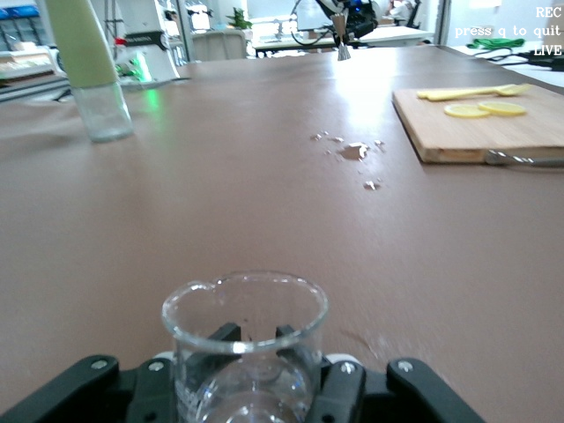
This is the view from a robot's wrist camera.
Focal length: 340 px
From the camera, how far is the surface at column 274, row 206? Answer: 306mm
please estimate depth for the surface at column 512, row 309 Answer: 181mm
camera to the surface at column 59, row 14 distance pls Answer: 460mm
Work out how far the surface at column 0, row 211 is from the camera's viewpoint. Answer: 345mm
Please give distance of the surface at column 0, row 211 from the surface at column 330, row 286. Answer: 350mm
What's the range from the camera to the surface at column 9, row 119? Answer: 784mm
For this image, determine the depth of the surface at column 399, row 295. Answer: 197mm
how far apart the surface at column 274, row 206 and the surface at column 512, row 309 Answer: 190mm
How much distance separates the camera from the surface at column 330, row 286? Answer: 208mm
